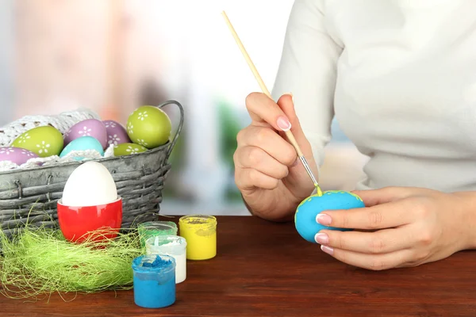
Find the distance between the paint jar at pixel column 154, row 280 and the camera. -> 65.2 centimetres
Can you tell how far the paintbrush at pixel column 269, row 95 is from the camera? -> 78.4 centimetres
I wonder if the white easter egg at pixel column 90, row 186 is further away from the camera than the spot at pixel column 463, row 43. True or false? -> false
